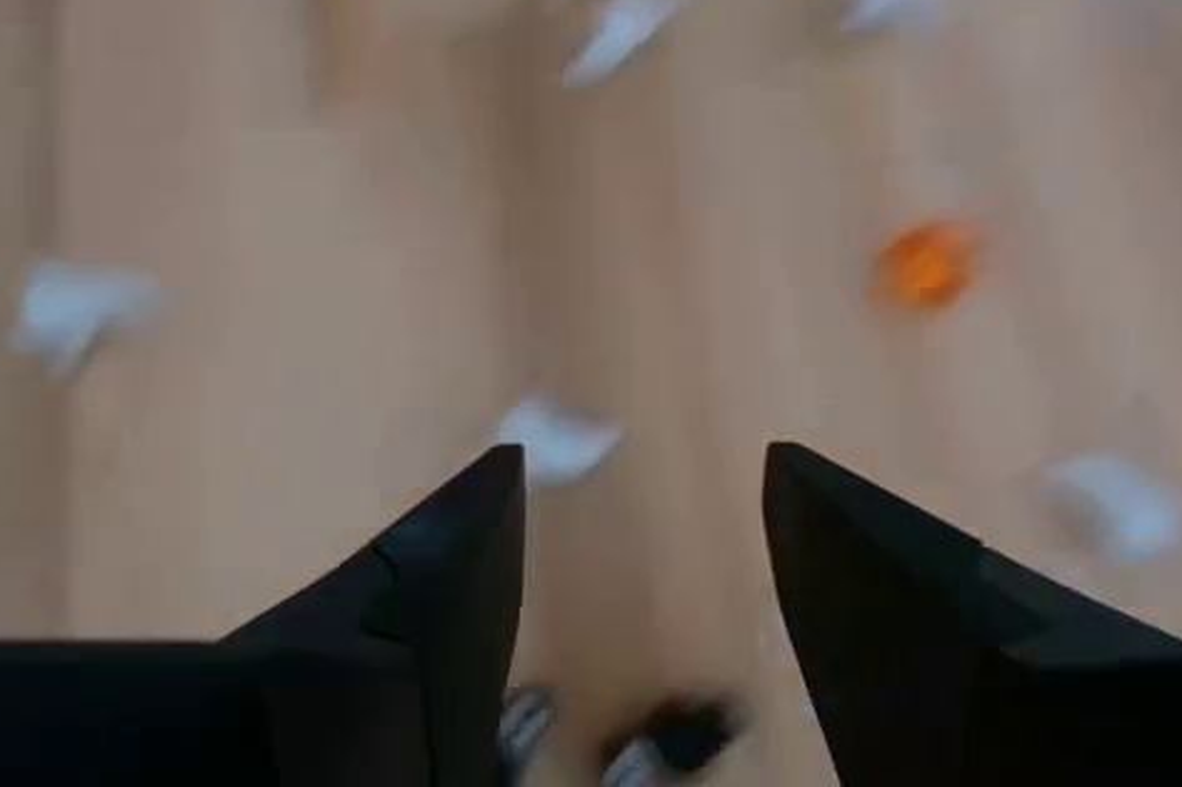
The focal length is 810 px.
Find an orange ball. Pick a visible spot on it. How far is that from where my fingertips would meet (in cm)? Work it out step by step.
Where the fingertips would meet: at (647, 478), depth ≈ 10.9 cm
Orange ball: at (928, 258), depth ≈ 22.1 cm
Ahead = object depth - fingertip depth = 22.1 - 10.9 = 11.2 cm
Right of the fingertips ≈ 8.8 cm
Down from the fingertips ≈ -4.1 cm
Distance = √(ahead² + right² + down²) = √(11.2² + 8.8² + (-4.1)²) = 14.8 cm
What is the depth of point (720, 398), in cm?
20.9
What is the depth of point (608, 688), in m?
0.188
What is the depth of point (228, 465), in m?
0.198
